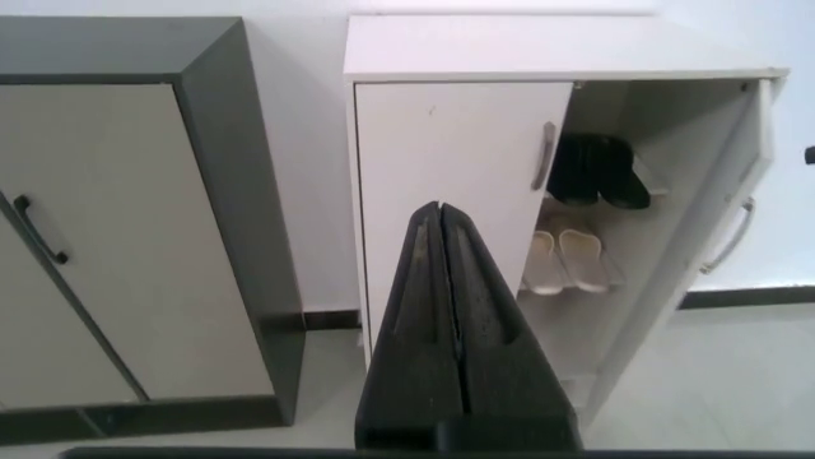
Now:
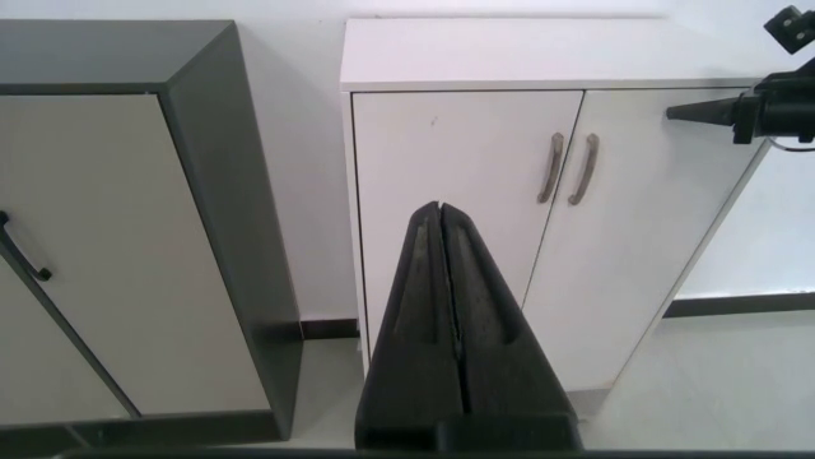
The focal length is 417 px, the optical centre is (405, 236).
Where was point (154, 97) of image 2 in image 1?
[169, 87]
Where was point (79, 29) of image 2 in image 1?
[95, 25]
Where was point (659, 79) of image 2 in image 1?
[645, 71]
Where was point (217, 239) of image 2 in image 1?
[225, 224]
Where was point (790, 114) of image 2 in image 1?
moved
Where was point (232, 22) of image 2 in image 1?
[240, 19]
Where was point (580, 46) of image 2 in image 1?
[571, 41]
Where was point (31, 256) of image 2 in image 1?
[49, 240]
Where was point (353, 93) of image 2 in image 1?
[356, 84]
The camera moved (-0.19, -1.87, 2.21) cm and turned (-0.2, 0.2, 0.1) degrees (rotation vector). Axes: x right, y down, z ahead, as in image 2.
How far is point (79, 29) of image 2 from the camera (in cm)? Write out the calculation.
In image 1: (95, 25)
Lens distortion: small
Without the rotation = (95, 25) rotated by (0.2, -0.2, -0.1) degrees = (92, 23)
Shift in x = 92 − 79 = 13 px
Pixels from centre = 92 − 405 = -313 px
Depth = (focal length × move right − pixels from centre × move ahead) ÷ shift = (417 × (-0.19) − (-313) × 2.21) ÷ 13 = (-79.23 − (-691.73)) ÷ 13 = 612.5 ÷ 13 = 47.1 cm
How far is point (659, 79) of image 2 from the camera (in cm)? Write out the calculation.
In image 1: (645, 71)
Lens distortion: small
Without the rotation = (645, 71) rotated by (0.2, -0.2, -0.1) degrees = (643, 69)
Shift in x = 643 − 659 = -16 px
Pixels from centre = 643 − 405 = 238 px
Depth = (focal length × move right − pixels from centre × move ahead) ÷ shift = (417 × (-0.19) − 238 × 2.21) ÷ (-16) = (-79.23 − 525.98) ÷ (-16) = -605.21 ÷ (-16) = 37.8 cm
